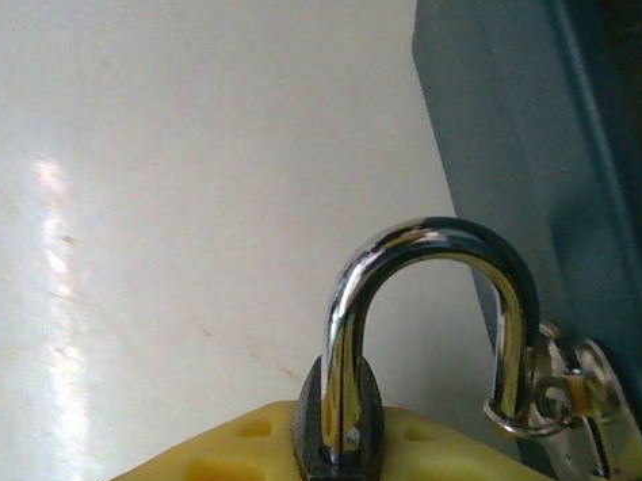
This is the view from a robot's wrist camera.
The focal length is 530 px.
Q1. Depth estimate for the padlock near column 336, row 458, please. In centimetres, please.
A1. Looks like 6.7 cm.

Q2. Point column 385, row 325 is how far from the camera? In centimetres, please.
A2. Around 12.0 cm.

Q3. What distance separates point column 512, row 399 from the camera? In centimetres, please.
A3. 6.9 cm, roughly.

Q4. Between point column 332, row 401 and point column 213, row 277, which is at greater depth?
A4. The farther one is point column 213, row 277.

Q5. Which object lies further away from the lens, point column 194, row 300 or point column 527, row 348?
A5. I'd go with point column 194, row 300.

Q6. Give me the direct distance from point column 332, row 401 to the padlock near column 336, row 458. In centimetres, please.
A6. approx 0.7 cm

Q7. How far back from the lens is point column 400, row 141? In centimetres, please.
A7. 12.5 cm.

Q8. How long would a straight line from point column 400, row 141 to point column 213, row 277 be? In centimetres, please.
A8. I'd say 5.4 cm.

